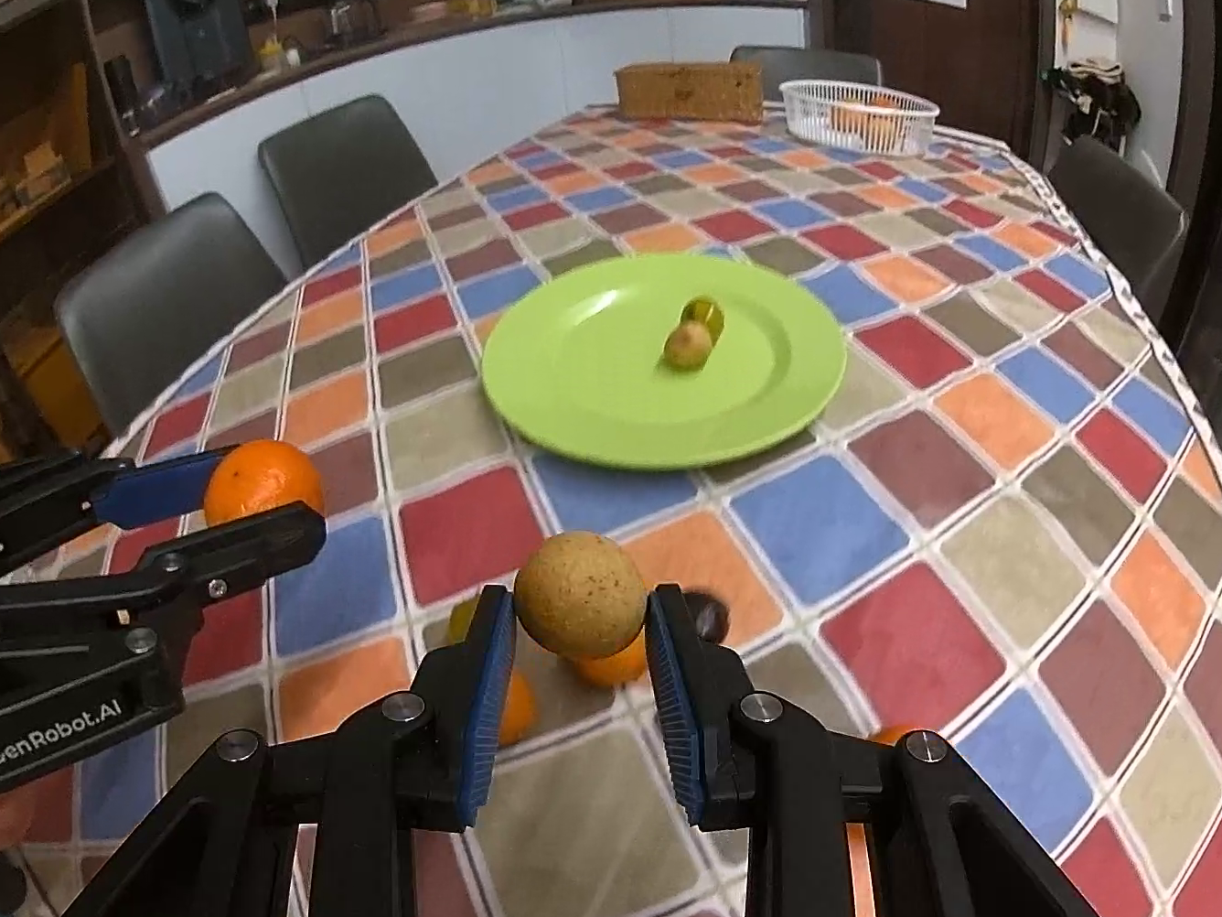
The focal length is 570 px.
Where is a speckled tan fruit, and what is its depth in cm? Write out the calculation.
Pixel: (582, 608)
Edge pixels: (534, 551), (629, 646)
Span in pixels = √((629 − 534)² + (646 − 551)²) = 134 px
True span ≈ 2.8 cm
Depth = focal length × true span / span in pixels = 570 × 2.8 / 134 = 11.9 cm
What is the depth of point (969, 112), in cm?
155.9
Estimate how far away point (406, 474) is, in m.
0.30
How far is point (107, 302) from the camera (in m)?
0.62
